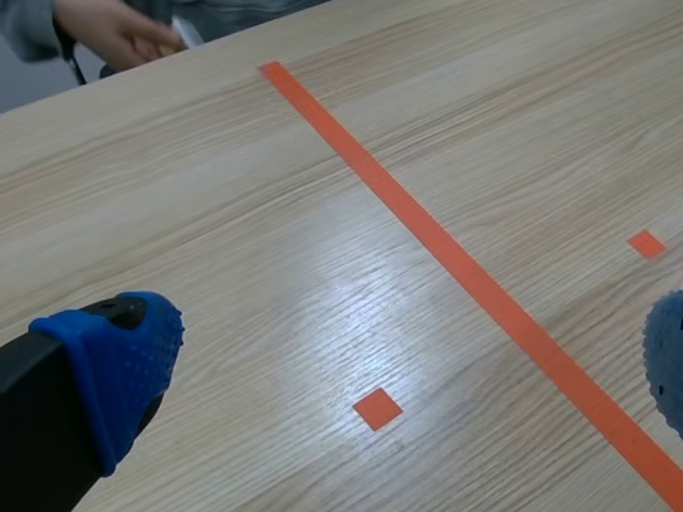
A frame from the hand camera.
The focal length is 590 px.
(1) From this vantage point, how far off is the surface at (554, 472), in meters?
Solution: around 0.294 m
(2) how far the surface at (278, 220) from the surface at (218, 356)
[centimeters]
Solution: around 11.2 cm
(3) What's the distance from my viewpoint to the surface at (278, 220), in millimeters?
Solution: around 417 mm
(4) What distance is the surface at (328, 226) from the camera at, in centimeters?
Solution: around 41.1 cm
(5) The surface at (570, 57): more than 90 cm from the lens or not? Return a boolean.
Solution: false
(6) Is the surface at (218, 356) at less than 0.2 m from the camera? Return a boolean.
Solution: false
